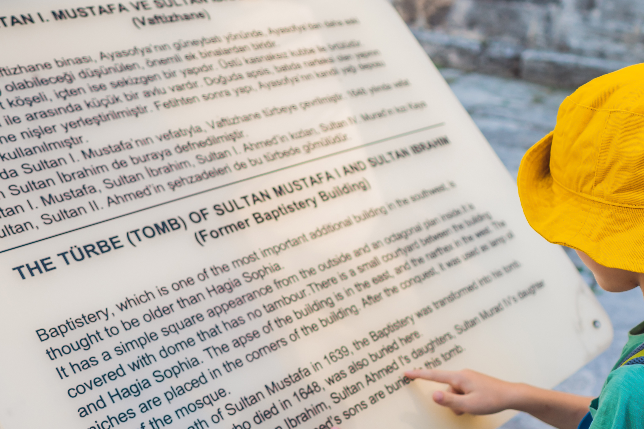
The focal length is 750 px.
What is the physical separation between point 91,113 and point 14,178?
17 cm

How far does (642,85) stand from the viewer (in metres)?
0.85

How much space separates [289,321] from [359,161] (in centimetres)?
42

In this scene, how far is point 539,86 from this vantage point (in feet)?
20.2

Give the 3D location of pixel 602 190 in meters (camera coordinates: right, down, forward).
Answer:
(0.34, -0.03, 0.88)

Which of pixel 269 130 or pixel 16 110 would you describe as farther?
pixel 269 130

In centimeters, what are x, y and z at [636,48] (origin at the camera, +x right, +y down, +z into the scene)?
(253, -134, 584)

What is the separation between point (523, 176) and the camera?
102 centimetres

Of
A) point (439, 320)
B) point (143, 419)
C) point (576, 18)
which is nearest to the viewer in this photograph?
point (143, 419)

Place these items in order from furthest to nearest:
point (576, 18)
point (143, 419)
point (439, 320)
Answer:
point (576, 18), point (439, 320), point (143, 419)

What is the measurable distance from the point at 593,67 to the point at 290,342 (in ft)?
17.8

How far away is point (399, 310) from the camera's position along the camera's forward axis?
1.34 m

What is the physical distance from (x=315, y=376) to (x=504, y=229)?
2.01 ft

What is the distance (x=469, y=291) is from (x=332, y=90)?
50 centimetres

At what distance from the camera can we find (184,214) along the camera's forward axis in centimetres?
124

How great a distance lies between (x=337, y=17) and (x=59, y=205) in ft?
2.68

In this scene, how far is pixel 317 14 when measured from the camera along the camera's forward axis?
5.47 ft

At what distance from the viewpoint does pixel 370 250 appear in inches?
54.7

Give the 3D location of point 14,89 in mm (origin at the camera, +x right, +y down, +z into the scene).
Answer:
(-476, -193, 1215)

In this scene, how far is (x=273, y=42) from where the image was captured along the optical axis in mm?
1539

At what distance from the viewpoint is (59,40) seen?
130cm

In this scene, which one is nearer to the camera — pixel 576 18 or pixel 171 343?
pixel 171 343

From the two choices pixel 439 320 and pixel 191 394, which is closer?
pixel 191 394
